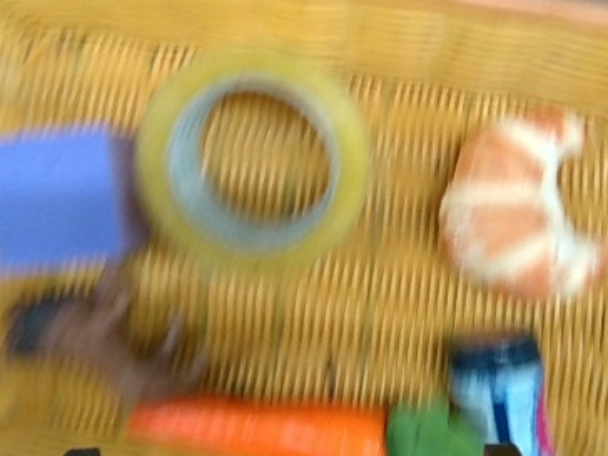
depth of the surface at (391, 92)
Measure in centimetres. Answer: Roughly 34.6 cm
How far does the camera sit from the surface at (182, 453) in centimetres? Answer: Roughly 33.9 cm
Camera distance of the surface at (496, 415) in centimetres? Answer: Roughly 31.1 cm
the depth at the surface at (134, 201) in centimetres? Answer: Roughly 32.6 cm
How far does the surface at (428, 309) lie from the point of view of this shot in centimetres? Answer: Roughly 35.0 cm
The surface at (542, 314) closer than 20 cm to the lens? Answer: Nope
